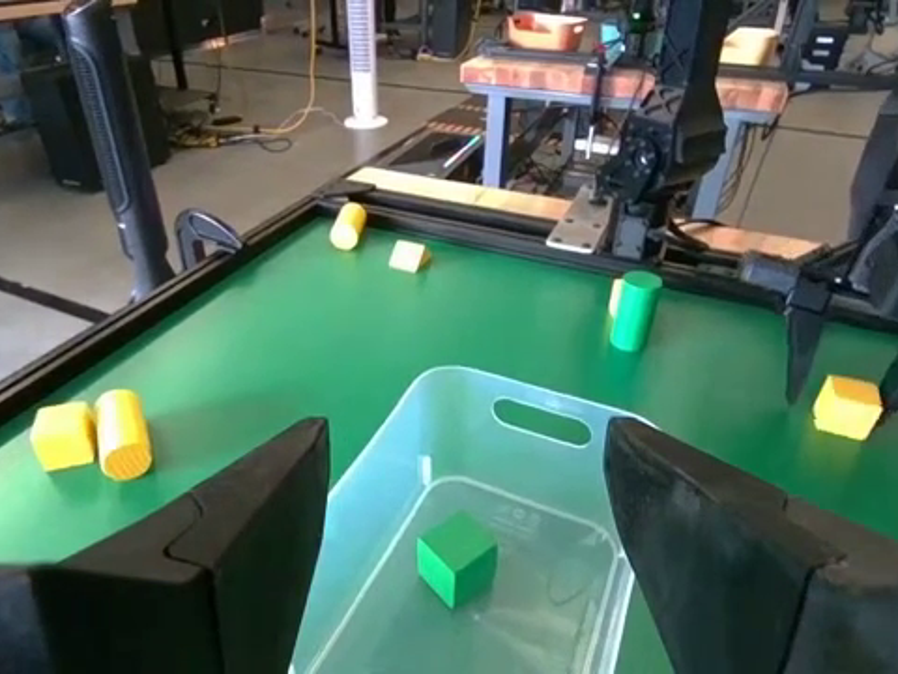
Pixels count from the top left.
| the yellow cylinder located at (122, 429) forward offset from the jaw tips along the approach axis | 24 centimetres. |
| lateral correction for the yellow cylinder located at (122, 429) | Left. |
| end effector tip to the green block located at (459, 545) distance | 21 centimetres. |
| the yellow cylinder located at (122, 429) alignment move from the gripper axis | Left 20 centimetres, then down 13 centimetres. |
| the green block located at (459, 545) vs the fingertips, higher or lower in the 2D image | Lower. |
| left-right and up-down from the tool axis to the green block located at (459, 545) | Right 1 centimetre, then down 14 centimetres. |
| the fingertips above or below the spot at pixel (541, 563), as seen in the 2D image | Above. |
